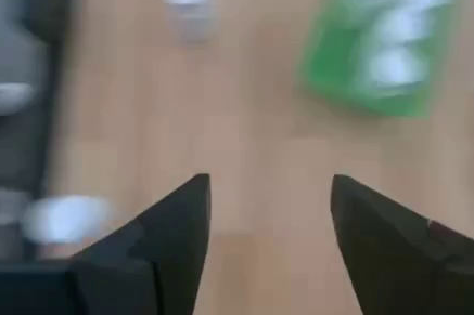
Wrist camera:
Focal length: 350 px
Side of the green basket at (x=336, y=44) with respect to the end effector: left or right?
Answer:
right
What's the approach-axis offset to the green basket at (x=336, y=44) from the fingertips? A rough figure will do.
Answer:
11 in
